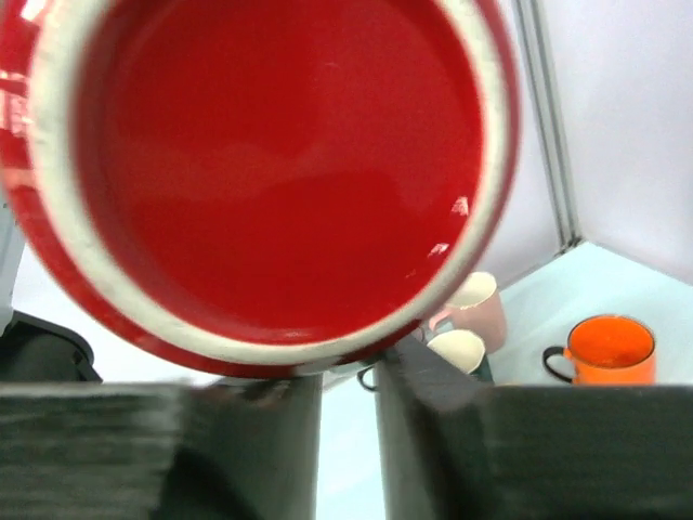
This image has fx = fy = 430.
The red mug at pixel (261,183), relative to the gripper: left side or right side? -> left
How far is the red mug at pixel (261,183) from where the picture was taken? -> 77 mm
